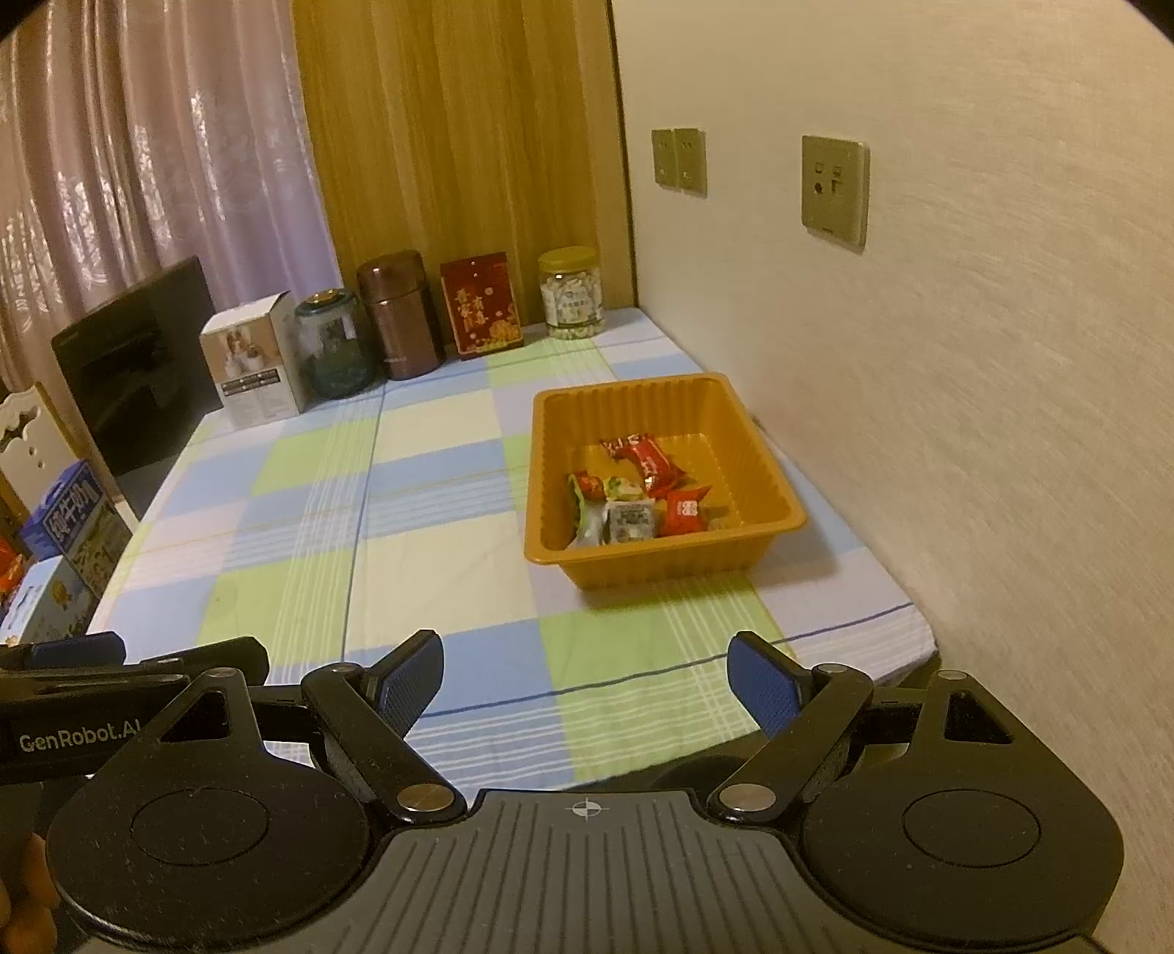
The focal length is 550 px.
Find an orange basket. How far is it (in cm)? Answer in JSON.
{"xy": [695, 415], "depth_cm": 61.9}
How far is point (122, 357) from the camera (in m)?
0.810
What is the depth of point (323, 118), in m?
0.647
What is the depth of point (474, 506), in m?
0.575
